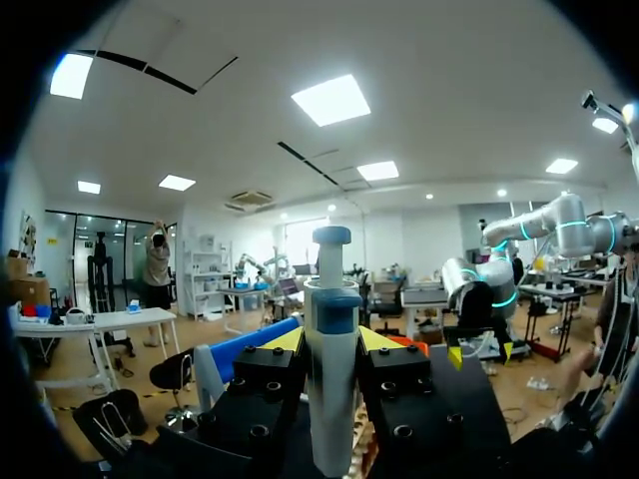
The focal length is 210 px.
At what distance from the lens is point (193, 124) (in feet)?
5.385

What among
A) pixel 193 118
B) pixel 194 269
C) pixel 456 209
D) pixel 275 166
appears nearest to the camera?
pixel 193 118

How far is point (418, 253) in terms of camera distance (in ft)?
16.614

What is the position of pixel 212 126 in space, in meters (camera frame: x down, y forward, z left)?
(-1.364, 1.775, 1.296)

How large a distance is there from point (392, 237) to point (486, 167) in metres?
3.039

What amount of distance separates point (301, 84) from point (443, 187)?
3356 mm

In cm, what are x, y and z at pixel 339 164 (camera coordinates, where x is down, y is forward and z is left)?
(-132.4, 308.2, -15.3)

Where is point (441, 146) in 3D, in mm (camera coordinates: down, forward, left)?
(-1440, 2391, -1547)

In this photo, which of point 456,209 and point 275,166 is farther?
point 456,209

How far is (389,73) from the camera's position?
4.187 ft

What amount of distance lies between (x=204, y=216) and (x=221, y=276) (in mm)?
1549

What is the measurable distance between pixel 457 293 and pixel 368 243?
5244 millimetres

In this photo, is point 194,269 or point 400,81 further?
point 194,269

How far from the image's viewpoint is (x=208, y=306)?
160.04 inches

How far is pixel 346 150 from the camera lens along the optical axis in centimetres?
265.2

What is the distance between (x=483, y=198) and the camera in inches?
158.45

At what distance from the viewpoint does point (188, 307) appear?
153.34 inches

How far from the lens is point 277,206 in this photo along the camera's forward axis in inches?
193.42

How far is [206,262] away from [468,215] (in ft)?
21.599

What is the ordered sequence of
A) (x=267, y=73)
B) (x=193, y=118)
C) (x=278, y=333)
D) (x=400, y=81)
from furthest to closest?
(x=193, y=118)
(x=400, y=81)
(x=267, y=73)
(x=278, y=333)

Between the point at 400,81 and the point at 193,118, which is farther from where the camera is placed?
the point at 193,118

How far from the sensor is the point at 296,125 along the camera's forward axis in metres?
2.040

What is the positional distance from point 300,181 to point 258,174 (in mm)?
796
